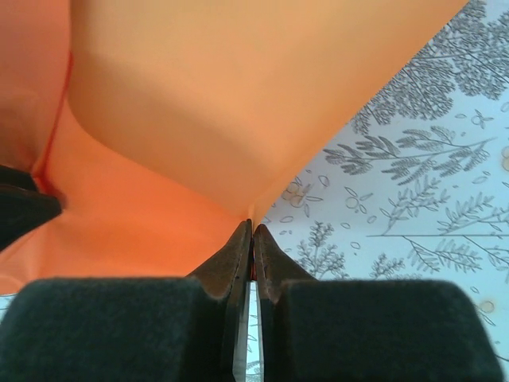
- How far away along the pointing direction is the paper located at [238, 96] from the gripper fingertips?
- 3.9 inches
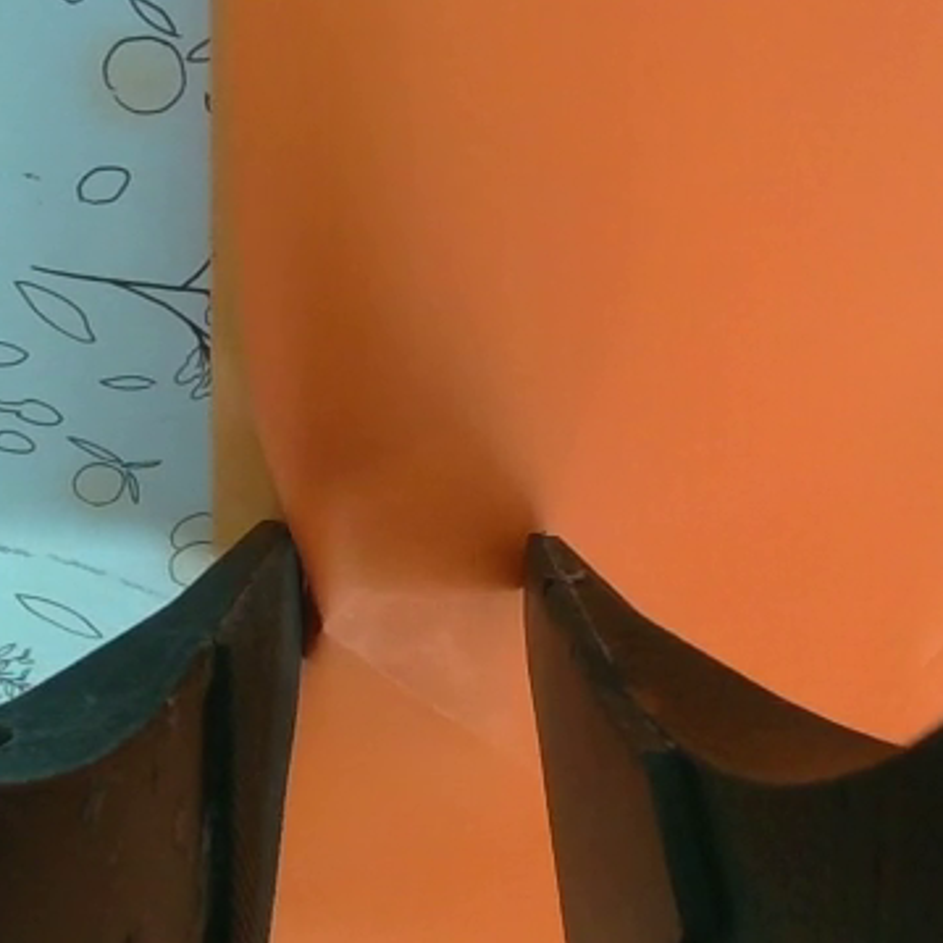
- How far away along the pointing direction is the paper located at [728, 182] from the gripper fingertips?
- 1.2 inches
